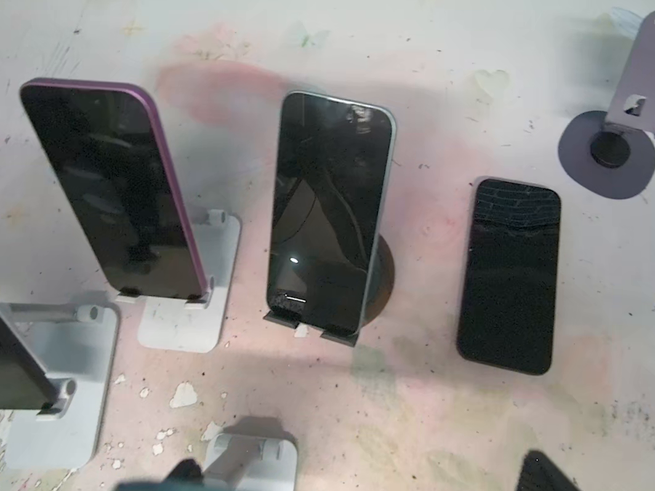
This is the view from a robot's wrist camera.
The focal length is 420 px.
Input: Let me know the depth of the phone located at 508,299. [centimetres]
Output: Approximately 33.6 cm
Input: teleop here, will the phone located at 508,299 fit between the pads at 3 cm open? Write 1 for yes and 0 for no.
Output: 0
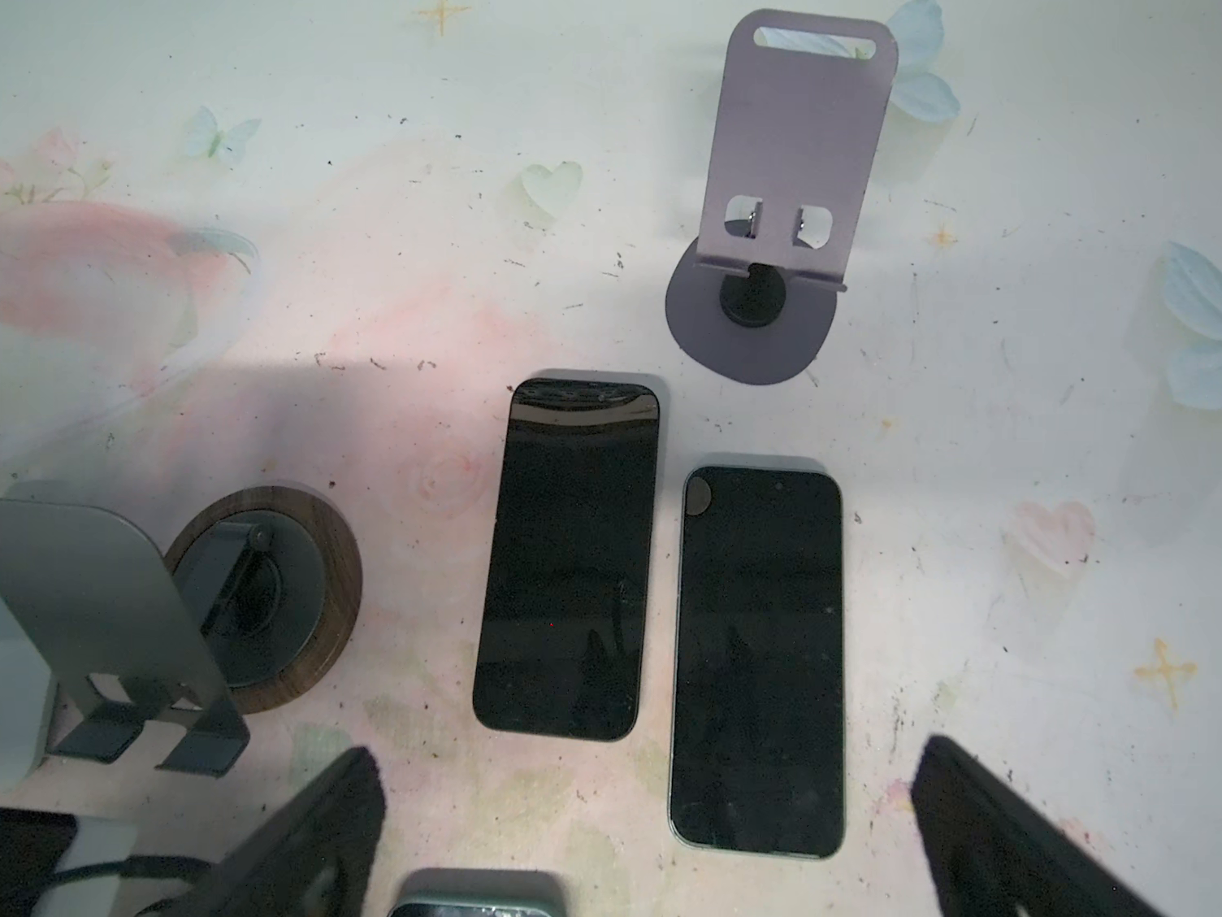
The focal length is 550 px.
Input: Let me know the depth of the grey-purple stand located at 786,100. [centimetres]
Output: Approximately 20.0 cm
Input: teleop here, will the grey-purple stand located at 786,100 fit between the pads at 10 cm open? Write 1 for yes and 0 for no.
Output: 1
